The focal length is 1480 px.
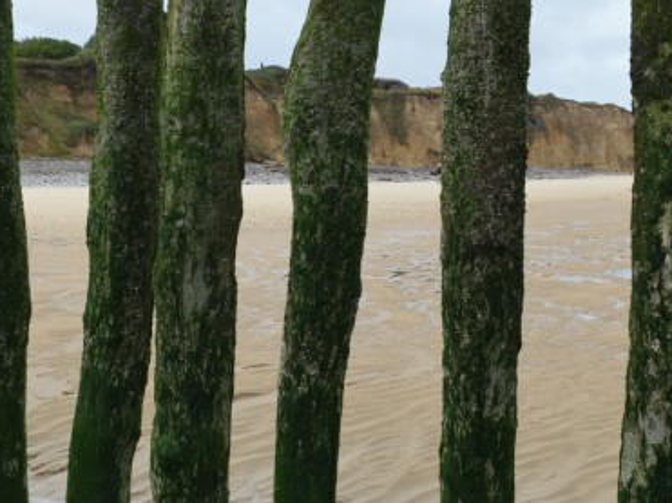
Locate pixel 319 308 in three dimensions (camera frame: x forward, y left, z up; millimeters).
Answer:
(4502, 51, -175)

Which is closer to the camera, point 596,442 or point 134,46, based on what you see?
point 134,46

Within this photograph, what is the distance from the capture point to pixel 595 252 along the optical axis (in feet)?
61.5

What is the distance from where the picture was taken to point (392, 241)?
20.7 meters

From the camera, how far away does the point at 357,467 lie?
25.7 ft

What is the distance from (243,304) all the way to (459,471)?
9.19m

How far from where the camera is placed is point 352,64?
453 cm

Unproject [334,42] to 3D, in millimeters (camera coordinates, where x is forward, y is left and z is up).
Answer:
(4531, 8, 632)

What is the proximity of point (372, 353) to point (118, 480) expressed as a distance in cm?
569

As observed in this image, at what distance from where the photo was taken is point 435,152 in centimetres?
6827

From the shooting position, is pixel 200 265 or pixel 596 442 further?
pixel 596 442

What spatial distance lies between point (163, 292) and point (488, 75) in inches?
49.7

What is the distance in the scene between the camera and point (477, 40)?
4273 millimetres

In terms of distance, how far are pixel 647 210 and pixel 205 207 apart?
149 centimetres

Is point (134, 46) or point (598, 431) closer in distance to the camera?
point (134, 46)

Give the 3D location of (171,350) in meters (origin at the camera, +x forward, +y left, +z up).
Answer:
(4.78, 0.54, -0.32)

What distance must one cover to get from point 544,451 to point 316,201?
3794mm

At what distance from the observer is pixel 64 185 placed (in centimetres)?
3515

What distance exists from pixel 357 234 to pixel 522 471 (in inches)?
135

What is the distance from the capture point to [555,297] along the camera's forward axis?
45.8 ft

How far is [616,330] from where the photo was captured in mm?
11921
